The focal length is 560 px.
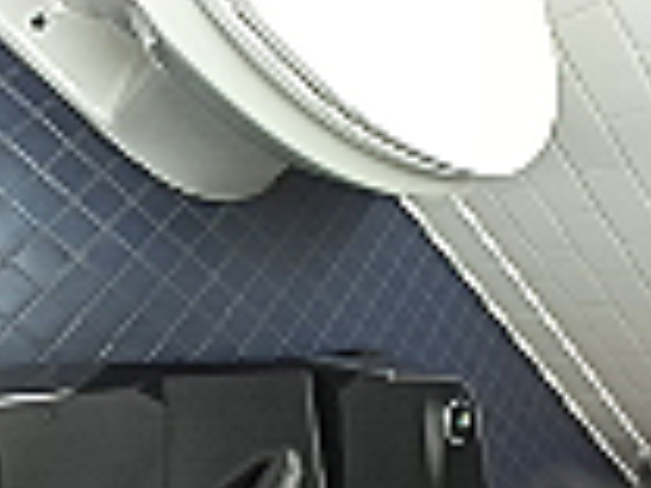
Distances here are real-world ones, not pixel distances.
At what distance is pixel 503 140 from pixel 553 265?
1.873 ft

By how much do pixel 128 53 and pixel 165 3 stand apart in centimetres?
39.1

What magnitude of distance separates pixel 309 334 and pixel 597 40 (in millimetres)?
605

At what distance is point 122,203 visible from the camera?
31.41 inches

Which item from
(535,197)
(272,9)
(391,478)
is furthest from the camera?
(535,197)

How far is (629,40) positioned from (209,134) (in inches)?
21.11

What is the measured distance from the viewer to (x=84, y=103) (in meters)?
0.751

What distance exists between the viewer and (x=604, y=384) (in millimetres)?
1225

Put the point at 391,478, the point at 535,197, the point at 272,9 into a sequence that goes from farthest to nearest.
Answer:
the point at 535,197 > the point at 391,478 > the point at 272,9

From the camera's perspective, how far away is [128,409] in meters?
0.503

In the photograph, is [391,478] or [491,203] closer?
[391,478]

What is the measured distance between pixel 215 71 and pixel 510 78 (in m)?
0.314

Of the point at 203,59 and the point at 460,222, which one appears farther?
the point at 460,222

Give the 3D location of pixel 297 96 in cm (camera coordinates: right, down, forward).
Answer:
(-2.1, -11.3, 43.5)

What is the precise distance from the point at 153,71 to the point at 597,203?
2.260 feet

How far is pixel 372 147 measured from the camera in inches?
18.28

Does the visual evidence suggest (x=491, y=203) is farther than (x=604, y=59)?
Yes

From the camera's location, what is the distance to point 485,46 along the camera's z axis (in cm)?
56.0

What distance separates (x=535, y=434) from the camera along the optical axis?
1.241 meters

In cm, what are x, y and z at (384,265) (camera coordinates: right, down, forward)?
(11.3, 4.1, 105.4)

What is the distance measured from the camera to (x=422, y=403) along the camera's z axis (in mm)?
681

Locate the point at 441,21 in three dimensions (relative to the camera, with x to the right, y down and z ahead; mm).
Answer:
(110, -210, 526)

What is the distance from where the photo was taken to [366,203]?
105.0cm
